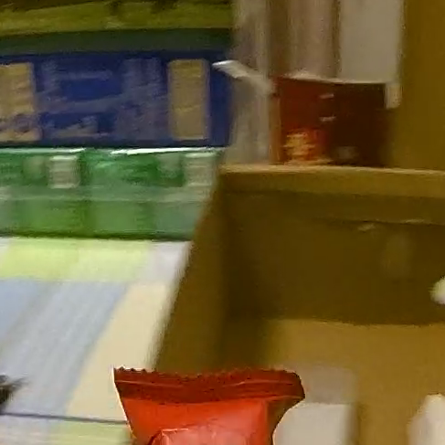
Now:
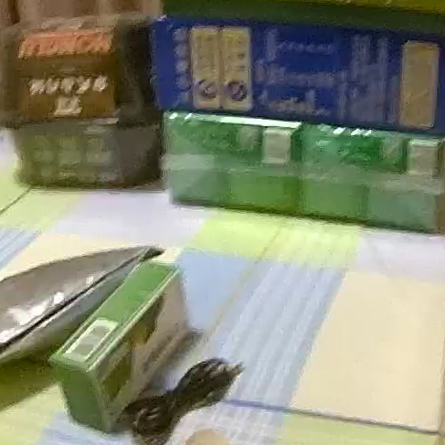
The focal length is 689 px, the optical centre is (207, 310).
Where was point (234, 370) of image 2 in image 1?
[14, 385]
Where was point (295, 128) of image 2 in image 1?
[79, 153]
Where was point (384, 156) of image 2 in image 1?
[163, 172]
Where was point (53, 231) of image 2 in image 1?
out of view
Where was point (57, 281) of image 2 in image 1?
out of view
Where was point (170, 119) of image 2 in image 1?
out of view
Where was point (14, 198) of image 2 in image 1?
out of view
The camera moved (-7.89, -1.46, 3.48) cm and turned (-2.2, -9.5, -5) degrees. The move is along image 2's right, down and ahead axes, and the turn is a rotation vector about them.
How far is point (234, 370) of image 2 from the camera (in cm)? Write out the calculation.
Same point in image 1: (14, 385)
Lens distortion: too large to triangulate
Depth ~ 47.0 cm
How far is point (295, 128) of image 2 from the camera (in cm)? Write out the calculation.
Same point in image 1: (79, 153)
Lens distortion: too large to triangulate
Depth ~ 59.2 cm
